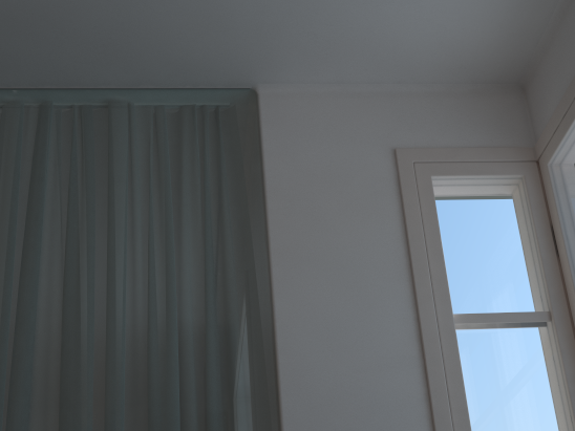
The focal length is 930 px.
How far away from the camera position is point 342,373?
9.03 ft

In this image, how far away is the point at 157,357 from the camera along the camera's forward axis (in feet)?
8.96

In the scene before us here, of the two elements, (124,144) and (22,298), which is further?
(124,144)

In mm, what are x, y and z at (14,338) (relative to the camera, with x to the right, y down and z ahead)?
(-808, 362, 2720)

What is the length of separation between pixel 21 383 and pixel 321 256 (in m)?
0.99

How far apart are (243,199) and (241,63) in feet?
1.53

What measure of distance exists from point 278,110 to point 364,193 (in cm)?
43

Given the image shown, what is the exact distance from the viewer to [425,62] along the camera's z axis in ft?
10.5

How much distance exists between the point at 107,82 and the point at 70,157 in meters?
0.30

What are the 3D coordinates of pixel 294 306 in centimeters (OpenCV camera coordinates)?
(2, 28, 285)

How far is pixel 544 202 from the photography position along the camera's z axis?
3.12m

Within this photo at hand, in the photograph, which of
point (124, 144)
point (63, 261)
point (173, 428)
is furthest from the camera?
point (124, 144)

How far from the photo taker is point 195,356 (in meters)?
2.74

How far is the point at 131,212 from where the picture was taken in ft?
9.76

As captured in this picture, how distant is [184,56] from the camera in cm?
310

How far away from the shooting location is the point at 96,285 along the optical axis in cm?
283

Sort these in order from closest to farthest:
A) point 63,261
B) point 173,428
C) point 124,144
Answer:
point 173,428 → point 63,261 → point 124,144

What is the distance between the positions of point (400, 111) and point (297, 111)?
1.18 ft

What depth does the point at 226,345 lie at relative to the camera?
2769 mm

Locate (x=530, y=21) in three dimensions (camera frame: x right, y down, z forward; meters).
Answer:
(0.78, -0.62, 3.08)

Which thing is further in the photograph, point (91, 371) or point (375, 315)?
point (375, 315)

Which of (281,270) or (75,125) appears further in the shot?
(75,125)

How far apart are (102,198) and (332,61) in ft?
2.93
